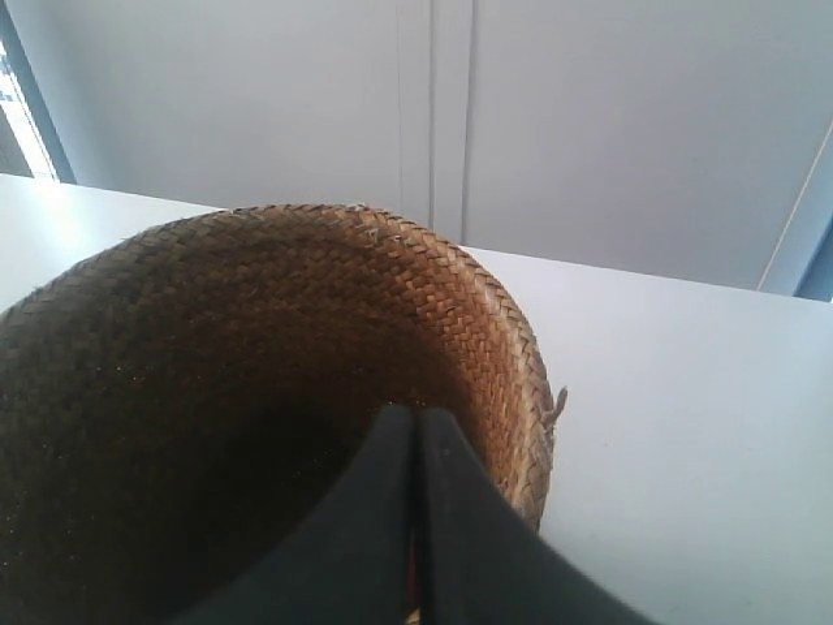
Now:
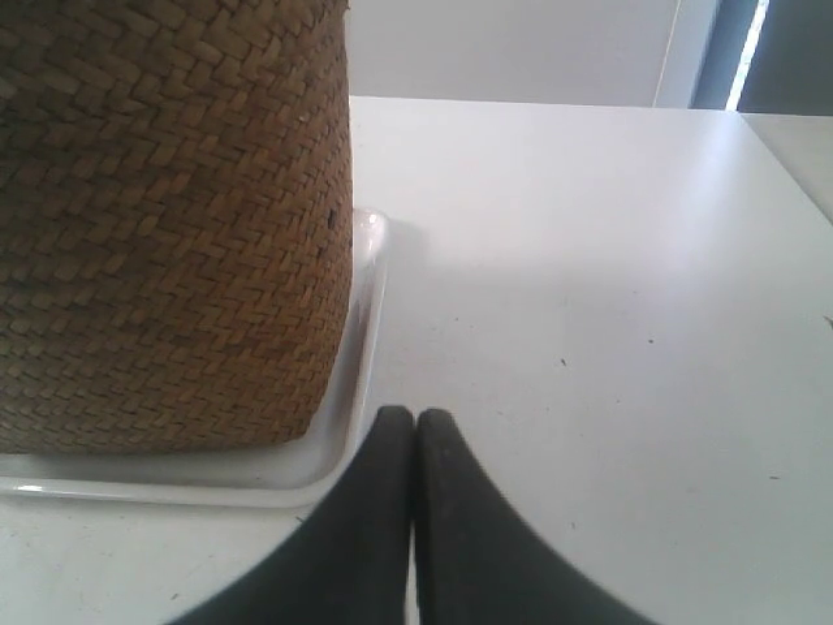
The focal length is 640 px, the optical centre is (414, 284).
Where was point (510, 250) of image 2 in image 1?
[634, 514]
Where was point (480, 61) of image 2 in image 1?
[612, 159]
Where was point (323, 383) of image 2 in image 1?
out of view
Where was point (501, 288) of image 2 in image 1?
[623, 572]
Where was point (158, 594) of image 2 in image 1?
out of view
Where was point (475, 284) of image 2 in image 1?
[597, 561]
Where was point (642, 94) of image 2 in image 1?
[785, 201]
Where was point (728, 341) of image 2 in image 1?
out of view
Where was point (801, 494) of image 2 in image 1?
out of view
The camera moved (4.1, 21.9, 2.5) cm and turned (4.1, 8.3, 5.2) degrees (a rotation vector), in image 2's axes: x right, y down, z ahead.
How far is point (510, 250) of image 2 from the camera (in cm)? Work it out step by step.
Same point in image 1: (634, 514)
Lens distortion: small
Corrected for the turn = (634, 514) rotated by (-4.1, -8.3, -5.2) degrees = (561, 540)
Disparity in y = 540 - 250 = 290 px
Pixels from centre = 540 - 284 = 256 px
Depth = (focal length * move down - pixels from centre * move ahead) / disparity = (640 * 21.9 - 256 * 2.5) / 290 = (14016 - 640) / 290 = 13376 / 290 = 46.1 cm
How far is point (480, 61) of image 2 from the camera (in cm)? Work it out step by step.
Same point in image 1: (612, 159)
Lens distortion: small
Corrected for the turn = (612, 159) rotated by (-4.1, -8.3, -5.2) degrees = (503, 197)
Disparity in y = 197 - 61 = 136 px
Pixels from centre = 197 - 284 = -87 px
Depth = (focal length * move down - pixels from centre * move ahead) / disparity = (640 * 21.9 - (-87) * 2.5) / 136 = (14016 - (-217.5)) / 136 = 14233.5 / 136 = 104.7 cm
